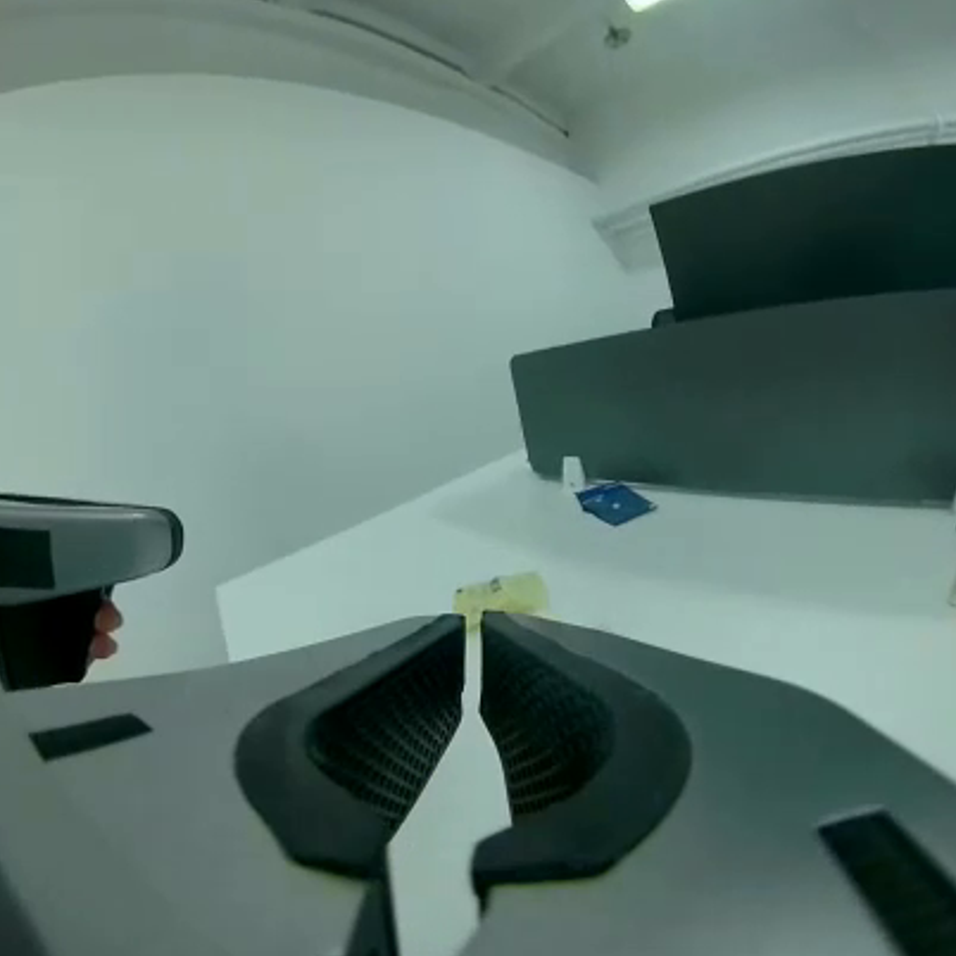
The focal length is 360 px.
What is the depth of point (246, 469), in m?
1.07
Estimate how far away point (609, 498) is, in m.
0.52
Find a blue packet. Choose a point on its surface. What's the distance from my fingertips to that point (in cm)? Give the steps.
Where the fingertips would meet: pixel (452, 599), depth ≈ 10.7 cm
Blue packet: pixel (614, 502), depth ≈ 50.7 cm
Forward = object depth − fingertip depth = 50.7 − 10.7 = 40.0 cm
Right of the fingertips ≈ 21.4 cm
Down from the fingertips ≈ 5.3 cm
Total distance = √(forward² + right² + down²) = √(40.0² + 21.4² + 5.3²) = 45.7 cm
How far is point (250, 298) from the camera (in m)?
1.10
